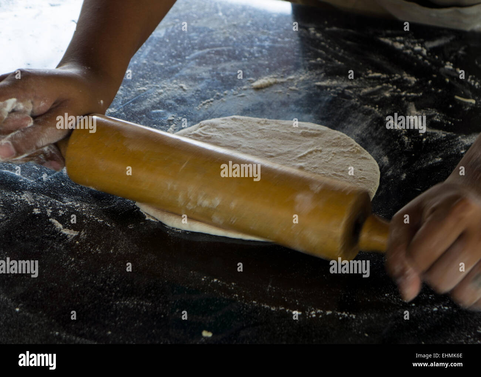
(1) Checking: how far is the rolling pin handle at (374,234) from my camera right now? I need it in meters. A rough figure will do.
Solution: About 0.60 m.
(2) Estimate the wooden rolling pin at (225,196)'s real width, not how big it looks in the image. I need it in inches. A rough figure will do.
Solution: About 3 in.
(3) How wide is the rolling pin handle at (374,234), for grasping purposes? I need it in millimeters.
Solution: About 31 mm.
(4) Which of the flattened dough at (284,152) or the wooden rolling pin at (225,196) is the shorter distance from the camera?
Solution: The wooden rolling pin.
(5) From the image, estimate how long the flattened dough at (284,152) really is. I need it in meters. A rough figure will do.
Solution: About 0.26 m.
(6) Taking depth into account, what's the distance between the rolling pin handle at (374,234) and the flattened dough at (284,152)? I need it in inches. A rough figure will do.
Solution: About 7 in.
